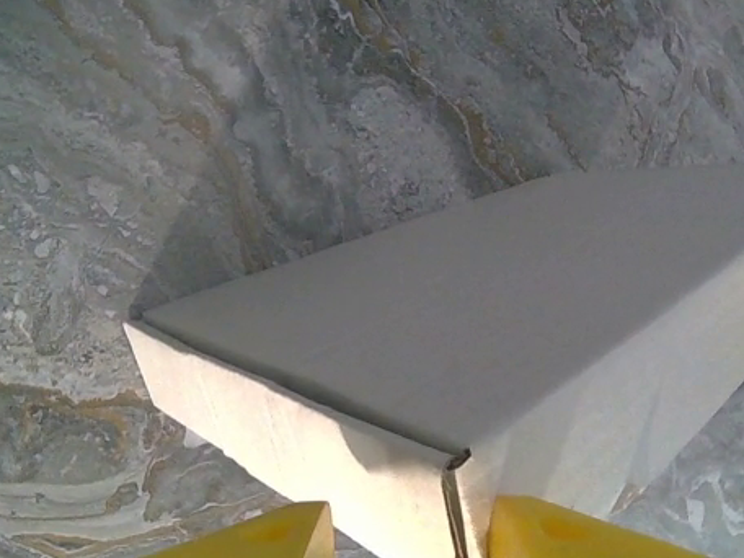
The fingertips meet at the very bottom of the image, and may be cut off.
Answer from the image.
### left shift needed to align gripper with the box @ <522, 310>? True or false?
False.

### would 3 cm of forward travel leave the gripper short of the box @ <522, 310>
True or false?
True.

